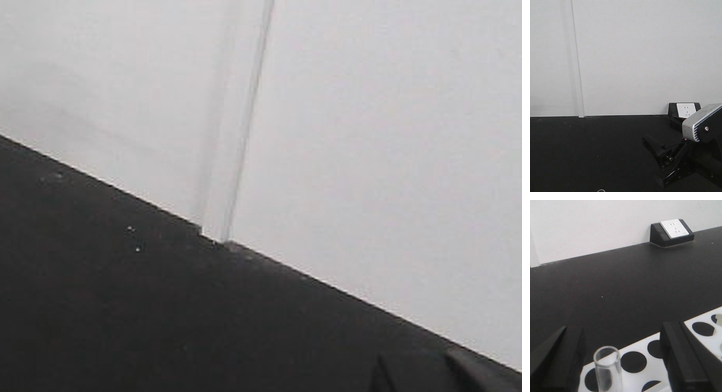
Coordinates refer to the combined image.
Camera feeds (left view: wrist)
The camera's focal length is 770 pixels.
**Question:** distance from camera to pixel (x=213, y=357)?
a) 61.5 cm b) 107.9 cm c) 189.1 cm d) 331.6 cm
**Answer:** a) 61.5 cm

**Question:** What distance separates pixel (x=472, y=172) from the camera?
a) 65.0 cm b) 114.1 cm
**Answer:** a) 65.0 cm

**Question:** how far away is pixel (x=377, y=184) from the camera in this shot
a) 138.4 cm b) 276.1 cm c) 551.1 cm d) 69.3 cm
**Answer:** d) 69.3 cm

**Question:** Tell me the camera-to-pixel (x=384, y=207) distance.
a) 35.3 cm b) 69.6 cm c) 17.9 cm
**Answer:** b) 69.6 cm

